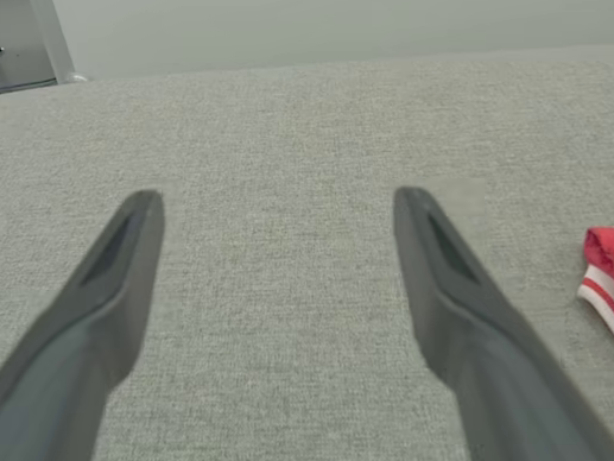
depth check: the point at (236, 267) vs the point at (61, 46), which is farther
the point at (61, 46)

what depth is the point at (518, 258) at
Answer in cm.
around 23.7 centimetres

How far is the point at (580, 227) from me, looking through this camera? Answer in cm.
around 24.8 centimetres

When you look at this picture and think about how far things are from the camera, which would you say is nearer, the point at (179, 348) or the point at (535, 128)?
the point at (179, 348)

